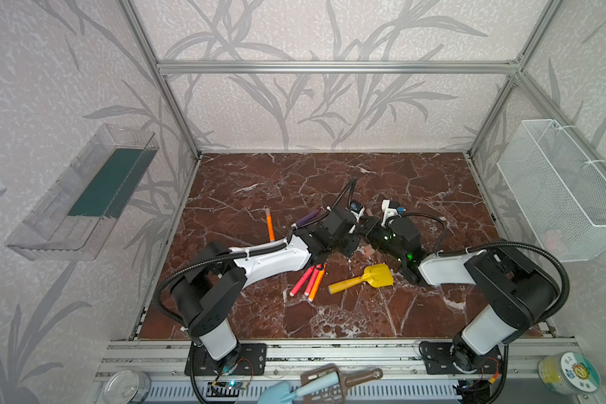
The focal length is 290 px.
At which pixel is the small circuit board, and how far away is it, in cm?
(236, 384), 71.7 cm
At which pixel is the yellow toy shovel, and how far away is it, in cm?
(378, 275), 89.0 cm
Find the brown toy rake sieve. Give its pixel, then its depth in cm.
(310, 374), 72.9 cm
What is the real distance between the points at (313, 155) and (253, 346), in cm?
72.9
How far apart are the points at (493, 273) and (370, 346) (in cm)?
44.8
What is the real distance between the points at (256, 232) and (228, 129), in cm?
46.1
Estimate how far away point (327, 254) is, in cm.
66.4
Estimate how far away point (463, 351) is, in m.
0.655
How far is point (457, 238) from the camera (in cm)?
98.7
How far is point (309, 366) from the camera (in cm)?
74.3
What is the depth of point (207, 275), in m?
0.514
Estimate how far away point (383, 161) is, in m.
1.218
